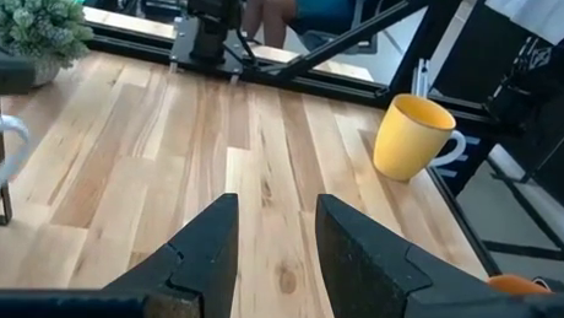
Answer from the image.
(1) the depth at the spot at <135, 4>?
A) 1039.9 centimeters
B) 258.8 centimeters
C) 411.4 centimeters
D) 654.1 centimeters
Solution: B
(2) Give me the depth of the spot at <166, 114>.
A) 55.8 centimeters
B) 37.4 centimeters
Solution: A
(3) Can you tell how far the spot at <171, 1> is from the camera?
A) 565.3 centimeters
B) 272.6 centimeters
Solution: B
